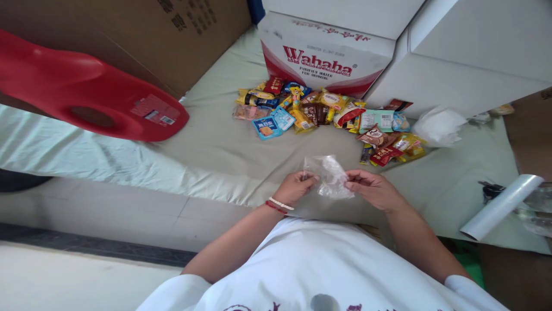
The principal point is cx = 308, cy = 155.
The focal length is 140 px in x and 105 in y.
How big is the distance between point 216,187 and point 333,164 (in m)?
0.319

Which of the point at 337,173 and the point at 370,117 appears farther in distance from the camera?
the point at 370,117

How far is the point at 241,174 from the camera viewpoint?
0.377m

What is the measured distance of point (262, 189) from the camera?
0.374m

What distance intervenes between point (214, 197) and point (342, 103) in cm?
48.7

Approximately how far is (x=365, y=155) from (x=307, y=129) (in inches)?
8.21

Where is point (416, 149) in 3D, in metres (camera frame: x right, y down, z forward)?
(0.333, -0.024, 0.420)

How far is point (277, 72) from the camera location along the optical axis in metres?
0.440

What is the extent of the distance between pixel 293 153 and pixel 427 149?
0.436 meters

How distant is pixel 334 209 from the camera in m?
0.365

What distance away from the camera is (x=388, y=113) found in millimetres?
435

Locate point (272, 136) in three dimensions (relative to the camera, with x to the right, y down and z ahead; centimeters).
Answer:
(-11.0, -7.9, 42.5)

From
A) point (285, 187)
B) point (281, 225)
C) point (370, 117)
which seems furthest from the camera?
point (370, 117)

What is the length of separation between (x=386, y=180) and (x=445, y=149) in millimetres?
333

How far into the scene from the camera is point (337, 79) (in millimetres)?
411

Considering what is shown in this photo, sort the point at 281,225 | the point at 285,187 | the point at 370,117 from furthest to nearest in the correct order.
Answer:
1. the point at 370,117
2. the point at 281,225
3. the point at 285,187

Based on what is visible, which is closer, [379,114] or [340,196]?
[340,196]

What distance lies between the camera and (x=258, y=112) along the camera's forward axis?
43.8 cm

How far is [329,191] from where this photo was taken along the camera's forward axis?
0.308 metres

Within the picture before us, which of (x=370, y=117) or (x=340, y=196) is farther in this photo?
(x=370, y=117)

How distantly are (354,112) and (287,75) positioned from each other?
0.271 m

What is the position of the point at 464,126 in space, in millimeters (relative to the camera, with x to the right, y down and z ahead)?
(477, -118, 415)

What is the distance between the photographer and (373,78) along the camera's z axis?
1.262ft
